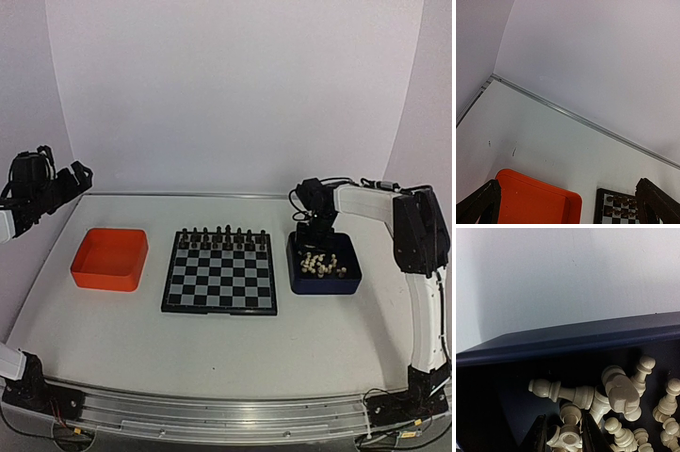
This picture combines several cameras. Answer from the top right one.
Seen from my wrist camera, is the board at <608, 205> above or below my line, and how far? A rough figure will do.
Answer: Down by 30 cm.
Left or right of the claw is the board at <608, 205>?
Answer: Right.
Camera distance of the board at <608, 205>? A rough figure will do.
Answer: ~36 cm.
